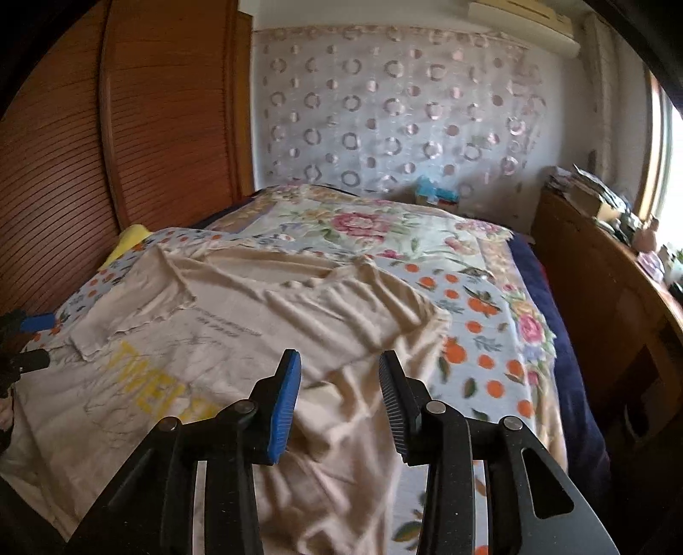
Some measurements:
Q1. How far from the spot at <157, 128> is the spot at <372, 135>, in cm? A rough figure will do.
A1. Best guess: 151 cm.

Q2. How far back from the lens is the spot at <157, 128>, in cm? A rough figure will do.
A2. The spot at <157, 128> sits about 68 cm away.

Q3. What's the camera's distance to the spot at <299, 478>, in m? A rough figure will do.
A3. About 0.15 m from the camera.

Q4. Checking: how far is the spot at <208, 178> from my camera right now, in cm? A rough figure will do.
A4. About 107 cm.

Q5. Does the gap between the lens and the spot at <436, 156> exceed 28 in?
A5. Yes

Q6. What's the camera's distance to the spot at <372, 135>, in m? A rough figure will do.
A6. 1.72 m.

